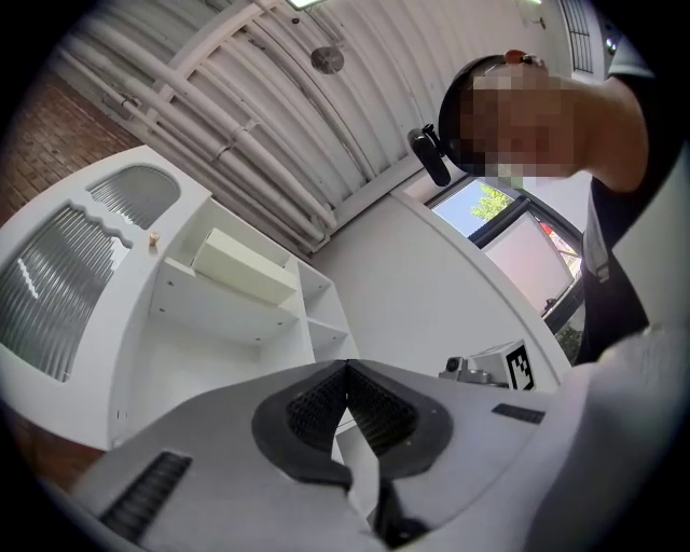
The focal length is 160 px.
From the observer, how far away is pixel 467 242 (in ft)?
3.10

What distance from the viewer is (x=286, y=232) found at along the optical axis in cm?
142.6

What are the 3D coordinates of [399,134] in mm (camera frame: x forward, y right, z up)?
(1324, 554, 1473)

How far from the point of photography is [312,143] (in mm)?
1225

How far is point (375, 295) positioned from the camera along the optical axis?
1190mm

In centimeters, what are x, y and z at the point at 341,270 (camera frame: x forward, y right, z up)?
(150.1, -4.2, 6.0)

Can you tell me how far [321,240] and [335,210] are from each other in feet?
1.51

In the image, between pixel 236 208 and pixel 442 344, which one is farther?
pixel 236 208

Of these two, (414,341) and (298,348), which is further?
(414,341)

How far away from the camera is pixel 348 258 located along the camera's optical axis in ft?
4.96

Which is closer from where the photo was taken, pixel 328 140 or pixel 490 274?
pixel 490 274

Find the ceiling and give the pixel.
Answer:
(270,97)

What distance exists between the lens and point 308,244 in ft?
4.86

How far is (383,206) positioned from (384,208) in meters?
0.04

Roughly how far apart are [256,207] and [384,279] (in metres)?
1.13

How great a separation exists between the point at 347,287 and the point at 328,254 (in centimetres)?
50.0

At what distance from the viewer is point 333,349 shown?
0.73 metres

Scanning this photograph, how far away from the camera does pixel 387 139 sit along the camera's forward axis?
53.04 inches
